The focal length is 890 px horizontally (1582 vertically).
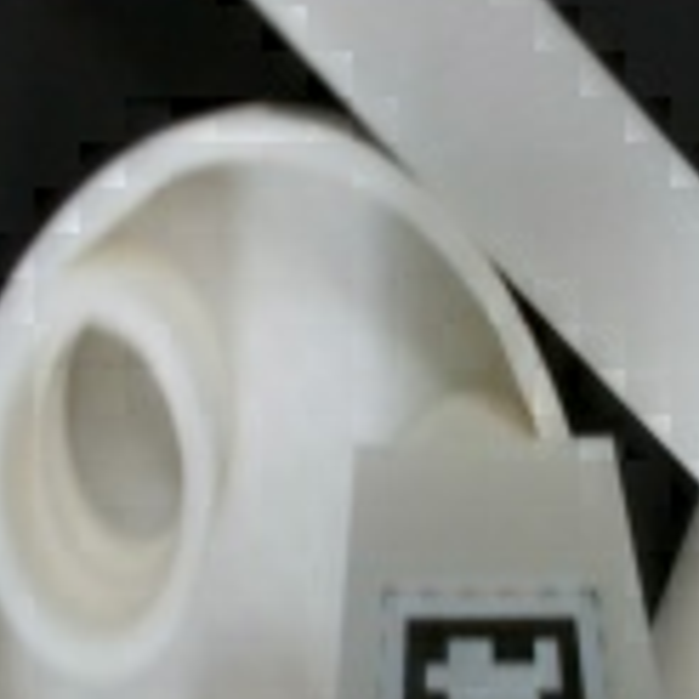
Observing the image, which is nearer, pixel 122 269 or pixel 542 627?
pixel 542 627

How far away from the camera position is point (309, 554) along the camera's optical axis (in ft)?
0.499

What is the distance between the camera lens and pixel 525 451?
104 millimetres

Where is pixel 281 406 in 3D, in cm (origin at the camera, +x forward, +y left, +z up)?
(15.0, 1.1, -0.5)

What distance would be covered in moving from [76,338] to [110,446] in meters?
0.012

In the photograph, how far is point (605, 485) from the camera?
10.3 cm

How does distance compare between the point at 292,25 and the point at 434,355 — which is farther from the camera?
the point at 434,355

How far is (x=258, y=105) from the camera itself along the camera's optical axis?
0.153 m

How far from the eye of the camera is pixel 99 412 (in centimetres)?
15.2

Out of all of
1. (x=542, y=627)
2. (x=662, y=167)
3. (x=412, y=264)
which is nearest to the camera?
(x=542, y=627)

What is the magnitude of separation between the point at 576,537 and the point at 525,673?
0.046ft

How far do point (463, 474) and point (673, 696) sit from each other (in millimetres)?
62

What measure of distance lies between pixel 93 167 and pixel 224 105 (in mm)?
22

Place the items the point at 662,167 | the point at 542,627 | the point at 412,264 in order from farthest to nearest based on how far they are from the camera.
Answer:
the point at 412,264
the point at 662,167
the point at 542,627

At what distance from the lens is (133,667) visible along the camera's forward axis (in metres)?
0.146

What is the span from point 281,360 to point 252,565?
20 mm

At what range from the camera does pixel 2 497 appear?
139 millimetres

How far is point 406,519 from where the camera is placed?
95 mm

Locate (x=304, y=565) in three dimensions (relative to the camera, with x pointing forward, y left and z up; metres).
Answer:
(0.152, 0.008, -0.021)

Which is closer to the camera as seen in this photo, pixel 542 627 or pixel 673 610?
pixel 542 627

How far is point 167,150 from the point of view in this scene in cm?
12.6

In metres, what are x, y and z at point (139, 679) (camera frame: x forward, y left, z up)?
(0.156, 0.035, -0.032)
